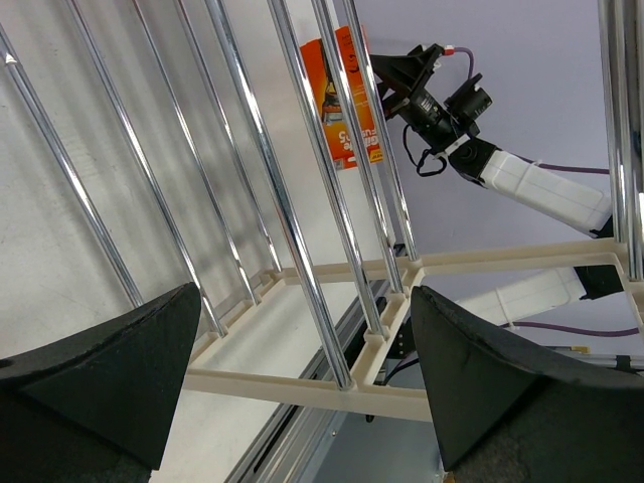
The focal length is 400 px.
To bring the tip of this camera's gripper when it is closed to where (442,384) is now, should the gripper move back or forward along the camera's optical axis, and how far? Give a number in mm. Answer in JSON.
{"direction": "back", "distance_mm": 37}

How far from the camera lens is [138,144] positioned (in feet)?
1.062

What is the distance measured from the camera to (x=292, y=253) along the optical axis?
213mm

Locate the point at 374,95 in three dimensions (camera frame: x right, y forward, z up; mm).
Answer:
(45, 325, 124)

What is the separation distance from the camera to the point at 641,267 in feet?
0.813

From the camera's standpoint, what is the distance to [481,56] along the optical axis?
72.4 centimetres

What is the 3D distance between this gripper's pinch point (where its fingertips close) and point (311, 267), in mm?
68

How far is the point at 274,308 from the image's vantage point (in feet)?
1.603

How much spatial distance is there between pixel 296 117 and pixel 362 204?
0.228 meters

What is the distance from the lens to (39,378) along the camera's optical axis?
0.065m

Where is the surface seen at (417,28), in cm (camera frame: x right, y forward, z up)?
(18.5, 74.9, 41.5)

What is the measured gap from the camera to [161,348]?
113mm

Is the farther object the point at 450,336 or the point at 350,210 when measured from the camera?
the point at 350,210

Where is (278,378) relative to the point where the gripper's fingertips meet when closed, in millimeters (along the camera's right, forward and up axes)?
(-23, 118, -73)

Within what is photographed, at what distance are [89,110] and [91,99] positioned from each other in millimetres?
10

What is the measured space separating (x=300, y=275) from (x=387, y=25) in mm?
724

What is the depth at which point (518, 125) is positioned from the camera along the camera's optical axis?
0.745m

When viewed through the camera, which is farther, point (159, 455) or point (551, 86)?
point (551, 86)

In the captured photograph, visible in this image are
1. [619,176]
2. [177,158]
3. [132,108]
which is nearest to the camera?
[619,176]

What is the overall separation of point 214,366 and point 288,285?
0.124m

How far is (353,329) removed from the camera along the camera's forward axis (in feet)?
2.119

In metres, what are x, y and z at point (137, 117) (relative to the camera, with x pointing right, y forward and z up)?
(-0.162, 0.348, 0.114)

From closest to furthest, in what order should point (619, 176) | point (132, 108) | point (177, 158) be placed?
point (619, 176) < point (132, 108) < point (177, 158)

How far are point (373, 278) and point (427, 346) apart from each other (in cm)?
23.0

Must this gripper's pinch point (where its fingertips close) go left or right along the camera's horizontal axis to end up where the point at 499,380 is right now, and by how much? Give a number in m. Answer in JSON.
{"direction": "right", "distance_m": 0.040}

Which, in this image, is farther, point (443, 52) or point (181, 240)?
point (443, 52)

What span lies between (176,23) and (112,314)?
0.294m
